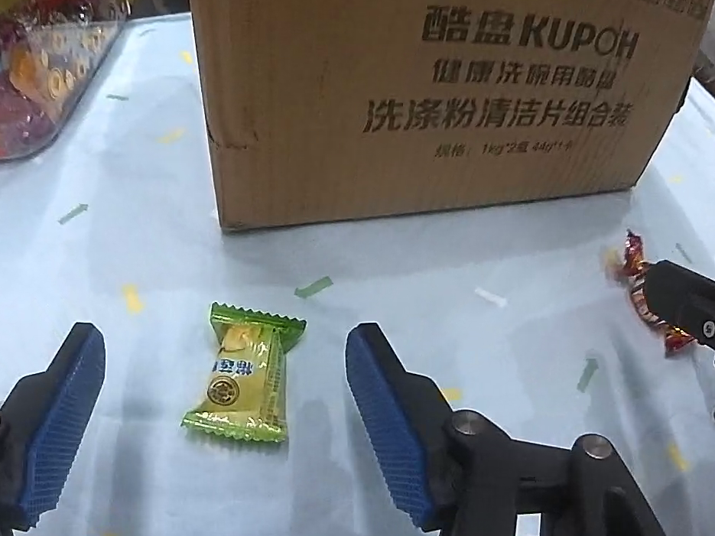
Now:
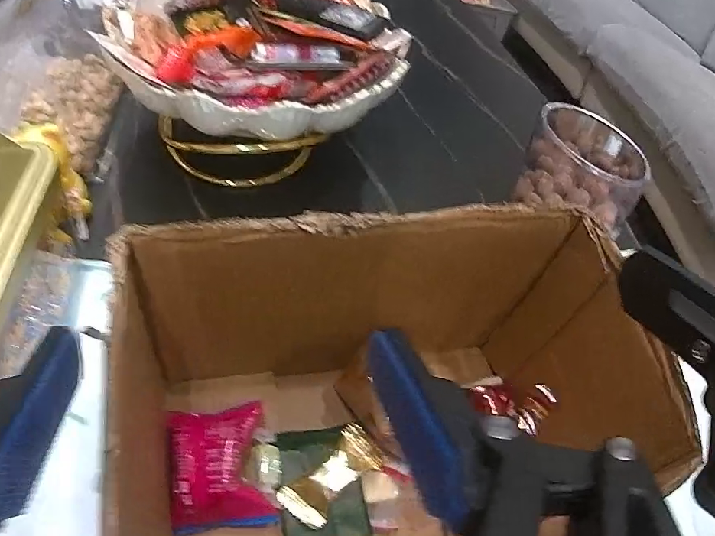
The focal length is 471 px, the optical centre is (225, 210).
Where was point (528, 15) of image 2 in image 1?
out of view
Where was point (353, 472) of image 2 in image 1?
hidden
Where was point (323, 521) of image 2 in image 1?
hidden
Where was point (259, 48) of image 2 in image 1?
out of view
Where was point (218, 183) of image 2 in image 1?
out of view
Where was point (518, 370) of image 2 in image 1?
hidden
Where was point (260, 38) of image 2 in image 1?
out of view
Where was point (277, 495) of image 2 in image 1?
hidden
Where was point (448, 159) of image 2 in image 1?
out of view
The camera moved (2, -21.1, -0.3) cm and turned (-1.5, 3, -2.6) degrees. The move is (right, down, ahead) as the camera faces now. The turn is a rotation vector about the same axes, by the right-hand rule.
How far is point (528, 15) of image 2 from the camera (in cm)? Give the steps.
Same point in image 1: out of view, so can't triangulate
Depth by eye ≈ 121.1 cm
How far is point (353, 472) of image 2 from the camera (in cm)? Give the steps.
Same point in image 1: hidden, so can't triangulate
Depth by eye ≈ 21.8 cm
